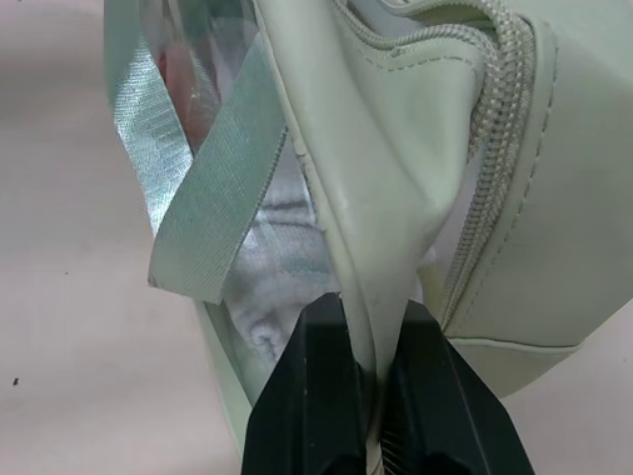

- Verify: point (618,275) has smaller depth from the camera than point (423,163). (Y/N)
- N
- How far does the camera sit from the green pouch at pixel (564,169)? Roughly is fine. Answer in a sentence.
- It's about 83 mm away.
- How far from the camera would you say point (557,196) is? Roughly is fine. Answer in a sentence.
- I'd say 85 mm.
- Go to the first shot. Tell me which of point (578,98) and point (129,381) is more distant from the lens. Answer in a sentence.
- That would be point (129,381).
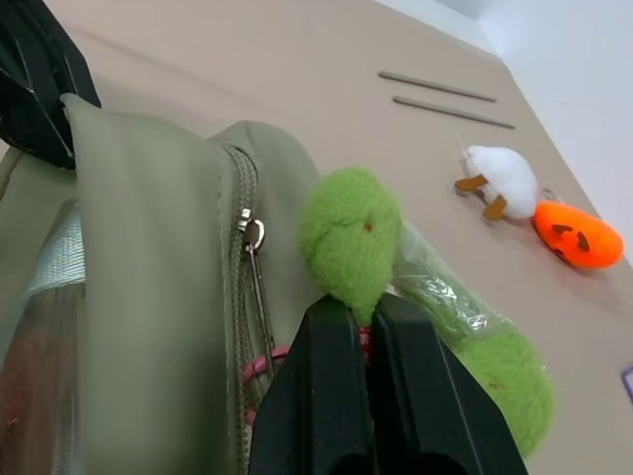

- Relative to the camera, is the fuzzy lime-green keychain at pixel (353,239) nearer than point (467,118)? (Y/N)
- Y
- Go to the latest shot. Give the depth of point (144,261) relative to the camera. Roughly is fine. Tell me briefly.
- 101 mm or so.
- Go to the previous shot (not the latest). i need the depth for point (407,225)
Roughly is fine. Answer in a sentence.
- I'd say 72 mm.
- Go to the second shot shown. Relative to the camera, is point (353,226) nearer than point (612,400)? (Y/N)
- Y
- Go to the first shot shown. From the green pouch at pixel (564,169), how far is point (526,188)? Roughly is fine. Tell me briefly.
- Approximately 7 mm.
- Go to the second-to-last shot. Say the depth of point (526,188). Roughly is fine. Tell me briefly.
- Close to 82 mm.
